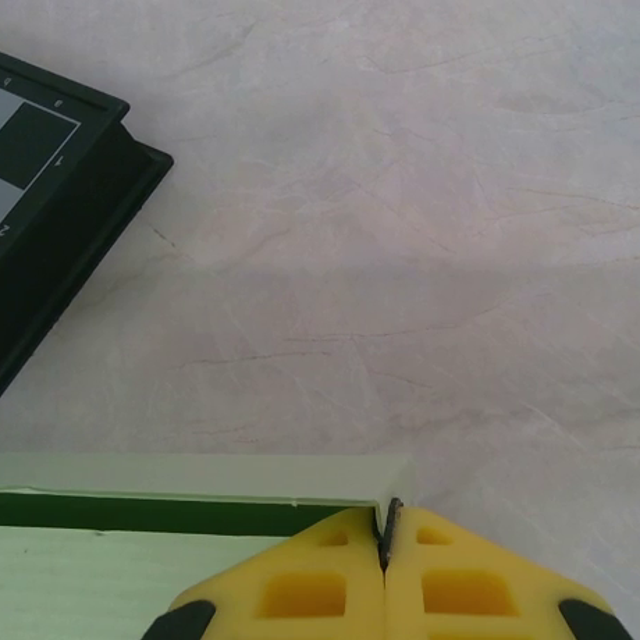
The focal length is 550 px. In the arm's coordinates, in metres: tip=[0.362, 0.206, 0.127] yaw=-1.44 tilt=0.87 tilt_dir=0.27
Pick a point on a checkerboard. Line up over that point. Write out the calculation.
Checkerboard: at (0, 139)
Spot straight below the gripper: (437, 553)
Error right in the picture ≈ -0.197 m
Error up in the picture ≈ 0.185 m
Picture right, in the arm's axes = (cos(yaw), sin(yaw)) = (cos(-1.44), sin(-1.44)) = (0.130, -0.991)
Picture up, in the arm's axes = (-sin(yaw), cos(yaw)) = (0.991, 0.130)
Move = error right × picture right + error up × picture up = -0.197 × (0.130, -0.991) + 0.185 × (0.991, 0.130) = (0.158, 0.219) m
Target = tip + move = (0.362, 0.206) + (0.158, 0.219) = (0.520, 0.425) m
Length of the move = √(0.158² + 0.219²) = 0.270 m
Already lined up (within 0.02 m)? 0.270 ≥ 0.02, so no
